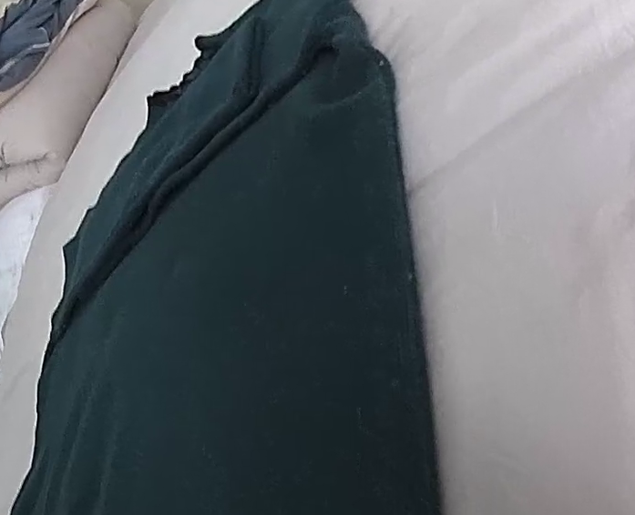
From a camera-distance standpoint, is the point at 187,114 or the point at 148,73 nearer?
the point at 187,114

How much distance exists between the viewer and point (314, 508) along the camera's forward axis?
0.538 feet

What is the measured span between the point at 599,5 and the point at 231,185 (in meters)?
0.21

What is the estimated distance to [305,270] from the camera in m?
0.22

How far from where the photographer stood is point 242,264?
0.871 feet

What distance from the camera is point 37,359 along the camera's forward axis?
672mm

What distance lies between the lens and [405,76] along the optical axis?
234 mm

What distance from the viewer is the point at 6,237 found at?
1.31m

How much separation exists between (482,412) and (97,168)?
0.81 meters

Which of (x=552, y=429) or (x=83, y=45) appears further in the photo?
(x=83, y=45)

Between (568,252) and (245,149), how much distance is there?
22.6cm

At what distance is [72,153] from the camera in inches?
51.71

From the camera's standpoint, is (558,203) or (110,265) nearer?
(558,203)

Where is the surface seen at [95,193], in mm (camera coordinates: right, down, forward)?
(-310, -105, 754)

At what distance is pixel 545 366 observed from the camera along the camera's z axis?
0.12 meters

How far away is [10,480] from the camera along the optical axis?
58.4cm

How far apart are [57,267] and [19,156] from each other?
0.68 meters

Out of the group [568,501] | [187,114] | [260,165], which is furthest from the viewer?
[187,114]

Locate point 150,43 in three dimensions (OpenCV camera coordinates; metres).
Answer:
(-0.323, -0.451, 1.042)

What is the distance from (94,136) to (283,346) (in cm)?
100.1

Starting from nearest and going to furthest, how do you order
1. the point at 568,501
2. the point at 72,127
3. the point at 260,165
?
1. the point at 568,501
2. the point at 260,165
3. the point at 72,127

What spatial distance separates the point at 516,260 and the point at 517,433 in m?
0.05

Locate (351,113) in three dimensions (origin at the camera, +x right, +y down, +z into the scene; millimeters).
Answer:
(14, -64, 242)
